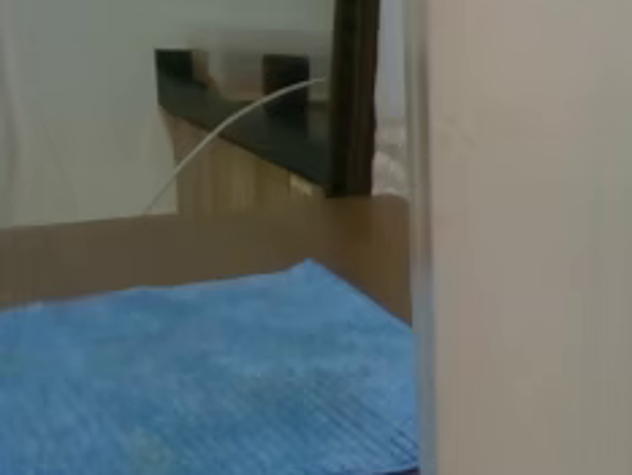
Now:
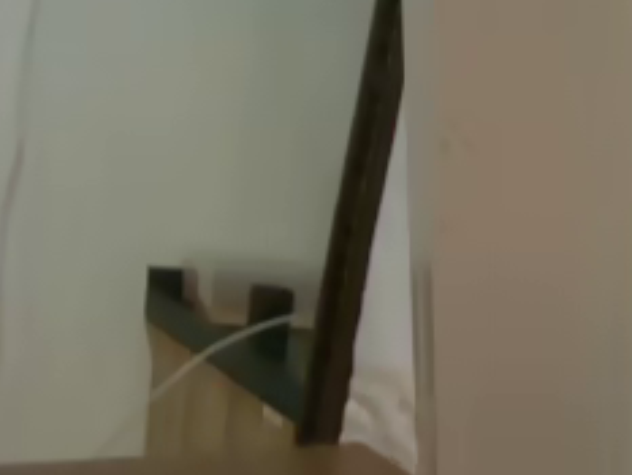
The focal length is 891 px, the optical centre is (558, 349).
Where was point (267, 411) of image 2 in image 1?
[294, 180]
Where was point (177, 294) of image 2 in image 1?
[188, 76]
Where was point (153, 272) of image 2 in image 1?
[160, 55]
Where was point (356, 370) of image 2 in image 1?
[380, 123]
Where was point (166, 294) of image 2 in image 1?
[177, 77]
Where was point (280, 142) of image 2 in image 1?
out of view
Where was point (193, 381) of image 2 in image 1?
[214, 158]
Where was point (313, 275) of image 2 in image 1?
[323, 43]
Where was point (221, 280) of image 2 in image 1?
[231, 56]
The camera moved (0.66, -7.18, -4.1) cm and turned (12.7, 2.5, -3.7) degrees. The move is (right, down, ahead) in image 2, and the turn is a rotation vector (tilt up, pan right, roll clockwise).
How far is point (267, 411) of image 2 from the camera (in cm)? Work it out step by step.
Match in image 1: (294, 180)
Lens distortion: small
Without the rotation = (294, 180) rotated by (-12.7, -2.5, 3.7) degrees = (262, 361)
Disparity in y = 361 - 411 = -50 px
Pixels from centre = 361 - 349 = 12 px
Depth = (focal length * move down - pixels from centre * move ahead) / disparity = (891 * (-7.18) - 12 * (-4.1)) / (-50) = (-6397.38 - (-49.2)) / (-50) = -6348.18 / (-50) = 127.0 cm
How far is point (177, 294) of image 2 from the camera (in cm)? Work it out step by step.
Match in image 1: (188, 76)
Lens distortion: small
Without the rotation = (188, 76) rotated by (-12.7, -2.5, 3.7) degrees = (171, 255)
Disparity in y = 255 - 294 = -39 px
Pixels from centre = 255 - 349 = -94 px
Depth = (focal length * move down - pixels from centre * move ahead) / disparity = (891 * (-7.18) - (-94) * (-4.1)) / (-39) = (-6397.38 - 385.4) / (-39) = -6782.78 / (-39) = 173.9 cm
